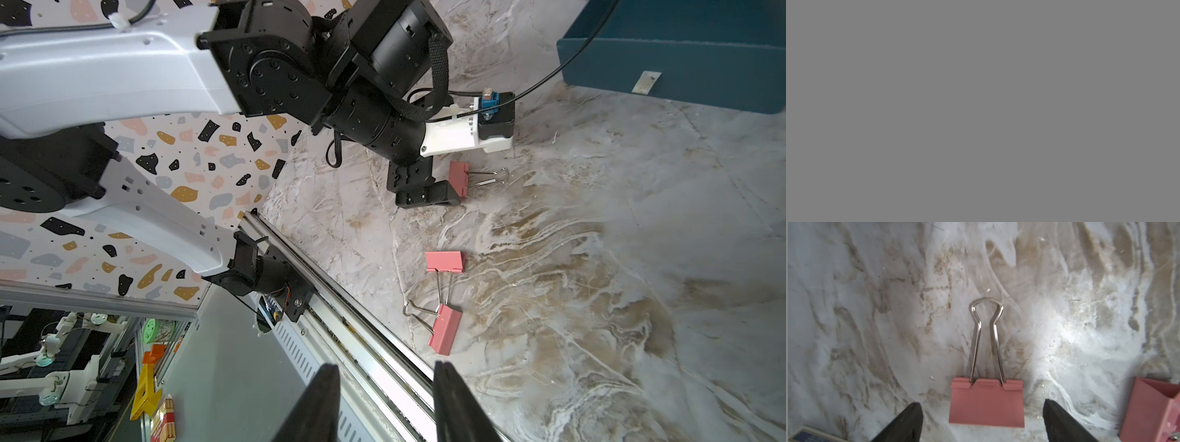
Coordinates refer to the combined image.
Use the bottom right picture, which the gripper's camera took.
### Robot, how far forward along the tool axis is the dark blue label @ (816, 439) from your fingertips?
1.7 centimeters

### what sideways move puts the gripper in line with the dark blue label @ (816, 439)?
15.4 centimeters left

